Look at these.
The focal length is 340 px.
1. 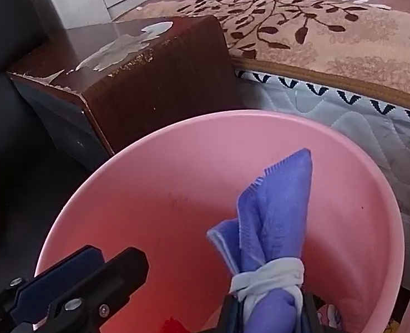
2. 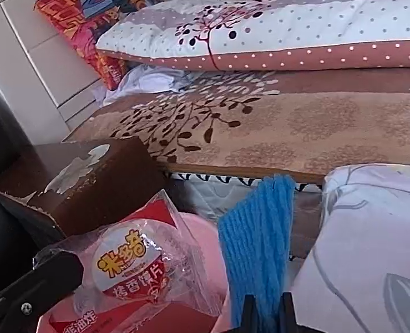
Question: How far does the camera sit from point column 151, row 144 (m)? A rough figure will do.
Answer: 0.62 m.

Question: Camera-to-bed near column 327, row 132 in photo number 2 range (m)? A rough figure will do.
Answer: 0.42 m.

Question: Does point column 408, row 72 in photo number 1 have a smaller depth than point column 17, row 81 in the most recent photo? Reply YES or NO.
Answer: YES.

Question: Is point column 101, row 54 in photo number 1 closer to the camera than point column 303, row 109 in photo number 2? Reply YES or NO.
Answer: YES.

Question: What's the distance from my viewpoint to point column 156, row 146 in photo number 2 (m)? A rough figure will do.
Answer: 0.61 m.

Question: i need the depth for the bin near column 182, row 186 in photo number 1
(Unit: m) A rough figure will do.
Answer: 0.29 m.

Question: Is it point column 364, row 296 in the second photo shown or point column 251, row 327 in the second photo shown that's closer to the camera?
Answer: Point column 251, row 327 in the second photo shown.

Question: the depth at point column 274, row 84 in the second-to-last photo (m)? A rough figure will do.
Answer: 0.42 m.

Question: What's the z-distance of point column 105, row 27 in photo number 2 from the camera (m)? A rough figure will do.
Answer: 0.92 m.

